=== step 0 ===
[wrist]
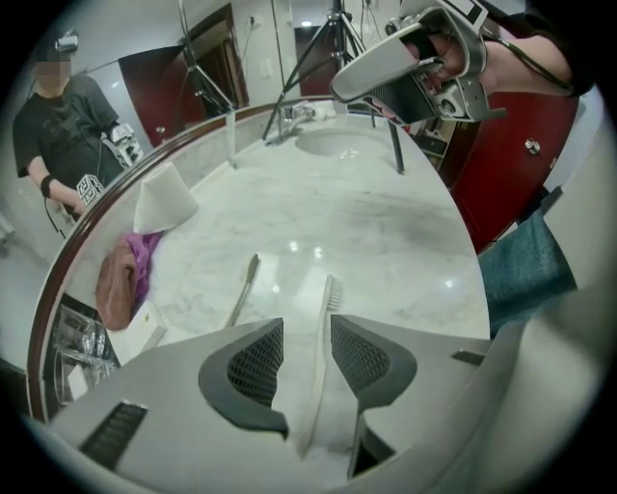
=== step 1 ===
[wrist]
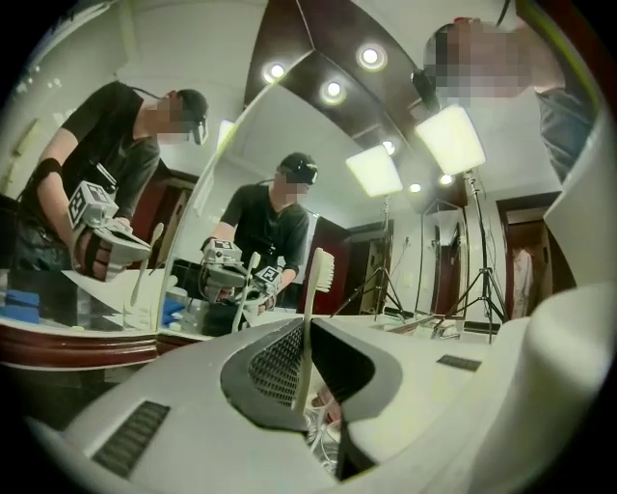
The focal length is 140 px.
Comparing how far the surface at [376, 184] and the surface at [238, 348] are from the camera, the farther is the surface at [376, 184].
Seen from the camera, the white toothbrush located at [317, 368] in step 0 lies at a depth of 10.3 cm.
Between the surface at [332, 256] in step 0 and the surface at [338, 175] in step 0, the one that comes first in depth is the surface at [332, 256] in step 0.
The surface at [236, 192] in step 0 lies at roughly 27.4 cm from the camera.
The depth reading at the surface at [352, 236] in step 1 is 237.0 cm.
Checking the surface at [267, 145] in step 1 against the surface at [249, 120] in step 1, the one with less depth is the surface at [249, 120] in step 1.
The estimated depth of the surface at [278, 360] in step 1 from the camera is 7.0 cm.
